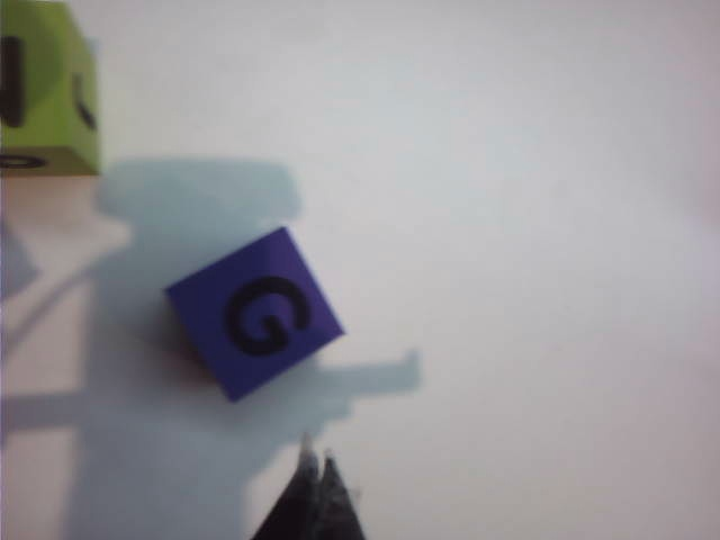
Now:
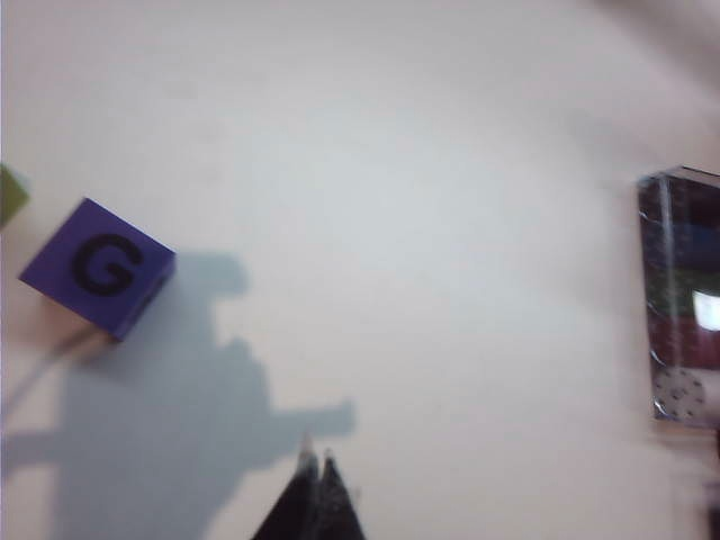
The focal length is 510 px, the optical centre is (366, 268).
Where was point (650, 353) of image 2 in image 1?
out of view
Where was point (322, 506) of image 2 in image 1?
on the gripper
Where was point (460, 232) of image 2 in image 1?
[608, 133]
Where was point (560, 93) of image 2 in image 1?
out of view
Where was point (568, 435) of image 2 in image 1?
[706, 396]
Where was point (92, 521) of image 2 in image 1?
[151, 443]
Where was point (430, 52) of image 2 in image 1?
out of view
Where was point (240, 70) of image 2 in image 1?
out of view
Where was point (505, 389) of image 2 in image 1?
[640, 335]
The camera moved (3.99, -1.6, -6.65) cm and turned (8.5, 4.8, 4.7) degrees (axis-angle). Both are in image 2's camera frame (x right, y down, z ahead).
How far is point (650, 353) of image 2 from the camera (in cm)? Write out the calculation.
Same point in image 1: out of view, so can't triangulate
Estimated depth ≈ 43.3 cm
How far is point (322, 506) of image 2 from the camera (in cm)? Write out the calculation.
Same point in image 1: it moves with the camera, so can't triangulate
Estimated depth ≈ 8.3 cm
